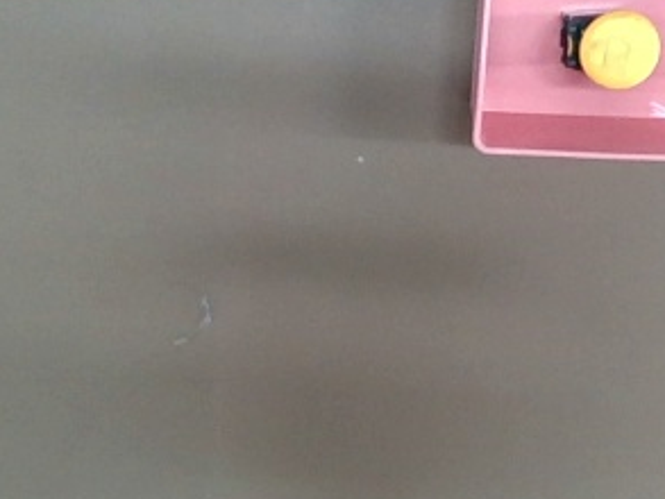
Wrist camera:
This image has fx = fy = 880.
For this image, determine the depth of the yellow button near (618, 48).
The yellow button near (618, 48) is at a depth of 42.2 centimeters.
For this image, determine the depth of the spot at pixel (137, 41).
The spot at pixel (137, 41) is at a depth of 50.5 centimeters.
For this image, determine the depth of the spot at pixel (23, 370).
The spot at pixel (23, 370) is at a depth of 57.7 centimeters.
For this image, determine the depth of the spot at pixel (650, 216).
The spot at pixel (650, 216) is at a depth of 53.6 centimeters.
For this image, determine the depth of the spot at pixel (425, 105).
The spot at pixel (425, 105) is at a depth of 51.5 centimeters.
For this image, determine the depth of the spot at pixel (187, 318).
The spot at pixel (187, 318) is at a depth of 56.3 centimeters.
